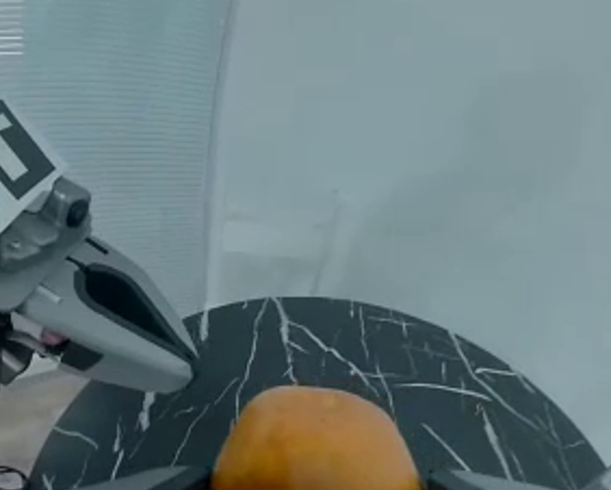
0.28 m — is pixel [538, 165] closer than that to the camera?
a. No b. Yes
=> a
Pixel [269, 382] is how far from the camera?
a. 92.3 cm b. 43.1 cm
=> b
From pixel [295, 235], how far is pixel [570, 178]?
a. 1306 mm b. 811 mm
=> b
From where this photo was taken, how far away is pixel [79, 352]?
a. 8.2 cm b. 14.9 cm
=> b
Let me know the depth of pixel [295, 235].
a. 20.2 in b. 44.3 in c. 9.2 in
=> b
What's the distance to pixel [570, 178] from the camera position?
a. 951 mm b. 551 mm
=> b
